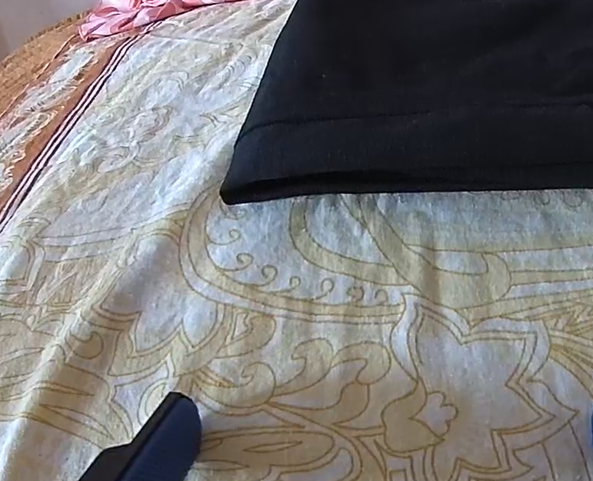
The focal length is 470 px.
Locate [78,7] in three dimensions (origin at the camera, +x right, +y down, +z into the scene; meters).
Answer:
(-0.314, -0.314, 0.541)

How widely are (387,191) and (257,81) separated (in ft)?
0.40

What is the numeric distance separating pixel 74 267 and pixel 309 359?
104mm

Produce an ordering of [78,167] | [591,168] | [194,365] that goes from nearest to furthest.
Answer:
[194,365] < [591,168] < [78,167]

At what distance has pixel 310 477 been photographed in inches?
4.31

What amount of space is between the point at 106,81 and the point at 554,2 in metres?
0.31

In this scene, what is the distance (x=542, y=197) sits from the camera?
16.4cm

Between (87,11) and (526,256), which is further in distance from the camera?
(87,11)

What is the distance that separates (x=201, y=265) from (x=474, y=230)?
0.319 ft

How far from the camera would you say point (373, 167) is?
0.17m

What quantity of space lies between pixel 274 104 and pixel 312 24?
0.10m

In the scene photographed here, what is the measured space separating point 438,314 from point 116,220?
13.3 centimetres

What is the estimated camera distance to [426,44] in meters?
0.23

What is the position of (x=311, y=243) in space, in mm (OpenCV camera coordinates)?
(5, 1, 165)

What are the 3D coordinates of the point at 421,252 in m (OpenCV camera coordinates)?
(0.042, 0.004, 0.155)

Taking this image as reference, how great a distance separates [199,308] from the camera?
0.15 m

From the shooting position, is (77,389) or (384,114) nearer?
(77,389)

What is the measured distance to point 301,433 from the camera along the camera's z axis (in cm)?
11.8

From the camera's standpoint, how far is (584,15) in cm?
23.3

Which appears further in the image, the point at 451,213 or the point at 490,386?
the point at 451,213

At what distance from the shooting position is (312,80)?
208mm

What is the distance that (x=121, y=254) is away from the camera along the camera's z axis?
17.4 centimetres

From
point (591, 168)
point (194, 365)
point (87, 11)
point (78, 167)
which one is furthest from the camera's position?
point (87, 11)
